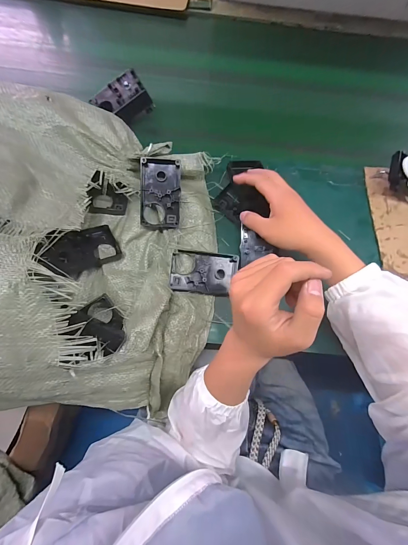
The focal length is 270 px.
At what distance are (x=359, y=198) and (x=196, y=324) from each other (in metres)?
0.372

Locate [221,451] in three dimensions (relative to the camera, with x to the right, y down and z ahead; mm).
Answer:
(22, 233, 349)

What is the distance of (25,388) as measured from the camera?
0.321 meters

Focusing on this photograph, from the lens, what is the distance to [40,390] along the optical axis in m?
0.327

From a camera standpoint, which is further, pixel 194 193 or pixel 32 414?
pixel 32 414

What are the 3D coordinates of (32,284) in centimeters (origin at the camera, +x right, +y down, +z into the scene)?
(-18.2, 1.3, 28.6)

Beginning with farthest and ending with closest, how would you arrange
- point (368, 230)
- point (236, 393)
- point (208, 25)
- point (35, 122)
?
point (208, 25) → point (368, 230) → point (35, 122) → point (236, 393)

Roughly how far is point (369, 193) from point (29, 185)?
550 millimetres

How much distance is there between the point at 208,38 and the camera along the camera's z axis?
684 mm

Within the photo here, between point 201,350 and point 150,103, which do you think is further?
point 150,103

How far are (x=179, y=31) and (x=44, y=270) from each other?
0.719m

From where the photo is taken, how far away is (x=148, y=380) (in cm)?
39.2

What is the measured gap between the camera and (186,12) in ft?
2.173

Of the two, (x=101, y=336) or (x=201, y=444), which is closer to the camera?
(x=201, y=444)

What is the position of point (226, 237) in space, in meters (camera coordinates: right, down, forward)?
(0.038, -0.059, 0.451)

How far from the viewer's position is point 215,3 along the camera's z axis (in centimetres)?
66.9

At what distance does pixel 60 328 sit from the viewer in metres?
0.308

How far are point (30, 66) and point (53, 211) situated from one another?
1.567ft

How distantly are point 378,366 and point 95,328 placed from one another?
1.191ft

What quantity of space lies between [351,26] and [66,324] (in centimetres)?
94.1

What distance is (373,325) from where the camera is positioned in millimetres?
311

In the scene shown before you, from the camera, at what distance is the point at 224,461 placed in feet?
1.131

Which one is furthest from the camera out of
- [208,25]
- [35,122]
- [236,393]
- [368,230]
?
[208,25]
